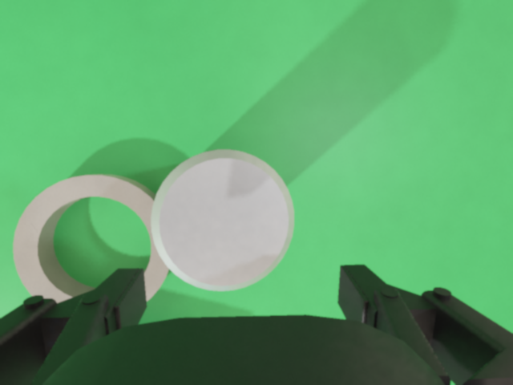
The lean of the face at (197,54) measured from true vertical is 90°.
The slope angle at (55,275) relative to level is 90°.
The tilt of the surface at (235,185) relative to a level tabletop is 0°.
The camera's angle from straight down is 11°.
